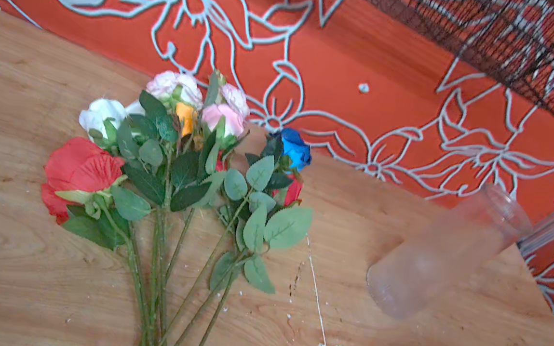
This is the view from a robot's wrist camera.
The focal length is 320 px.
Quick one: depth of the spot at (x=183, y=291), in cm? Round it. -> 35
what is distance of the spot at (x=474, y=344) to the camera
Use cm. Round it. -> 48
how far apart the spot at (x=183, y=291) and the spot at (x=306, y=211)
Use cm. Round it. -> 17
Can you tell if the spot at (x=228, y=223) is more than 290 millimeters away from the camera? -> yep
